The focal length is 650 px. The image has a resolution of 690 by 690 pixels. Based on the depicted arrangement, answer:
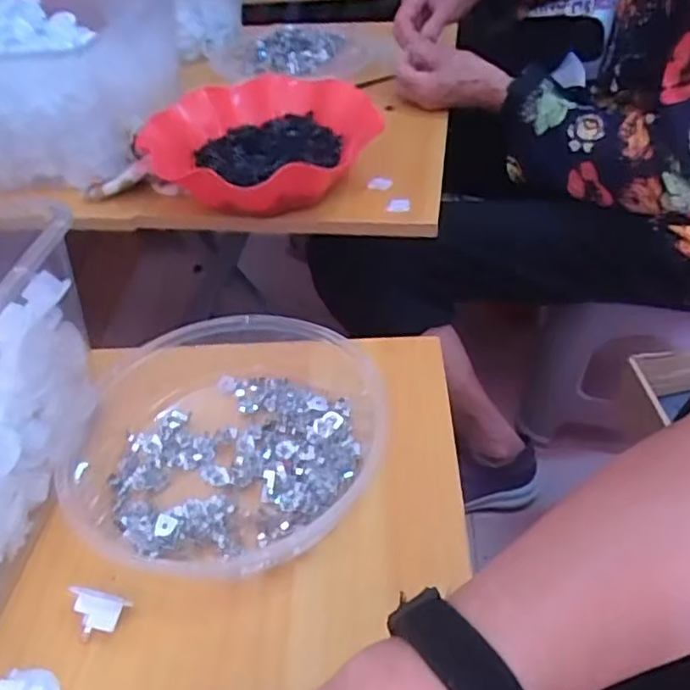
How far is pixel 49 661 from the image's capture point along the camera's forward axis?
0.327 meters

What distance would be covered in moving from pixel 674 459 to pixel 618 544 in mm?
43

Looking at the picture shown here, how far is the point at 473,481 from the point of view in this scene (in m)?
0.905

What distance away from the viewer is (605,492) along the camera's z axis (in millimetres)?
253

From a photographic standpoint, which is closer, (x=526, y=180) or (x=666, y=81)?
(x=666, y=81)

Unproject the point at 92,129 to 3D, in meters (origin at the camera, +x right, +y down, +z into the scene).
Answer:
(-0.253, -0.217, 0.652)

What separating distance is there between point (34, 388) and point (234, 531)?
0.140 meters

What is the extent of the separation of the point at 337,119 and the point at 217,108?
0.132m

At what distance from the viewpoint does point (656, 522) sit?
23.3 cm

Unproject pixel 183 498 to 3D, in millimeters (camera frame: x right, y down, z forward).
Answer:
(-97, 92, 390)

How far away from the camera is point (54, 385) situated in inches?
15.32

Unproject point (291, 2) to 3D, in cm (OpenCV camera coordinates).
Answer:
(-10.7, -68.2, 129.1)

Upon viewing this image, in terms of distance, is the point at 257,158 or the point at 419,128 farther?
the point at 419,128

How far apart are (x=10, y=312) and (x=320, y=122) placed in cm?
41.6

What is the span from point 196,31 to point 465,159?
0.437 m

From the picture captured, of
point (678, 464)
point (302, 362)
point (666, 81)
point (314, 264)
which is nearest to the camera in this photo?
point (678, 464)

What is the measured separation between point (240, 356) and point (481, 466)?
512mm

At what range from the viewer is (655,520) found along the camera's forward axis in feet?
0.764

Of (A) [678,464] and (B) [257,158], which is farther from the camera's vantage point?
(B) [257,158]

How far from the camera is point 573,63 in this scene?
55.91 inches

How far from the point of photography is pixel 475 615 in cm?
22.4

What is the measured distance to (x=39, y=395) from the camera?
37.4 centimetres

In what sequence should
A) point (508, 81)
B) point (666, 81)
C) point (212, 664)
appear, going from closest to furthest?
point (212, 664) < point (666, 81) < point (508, 81)
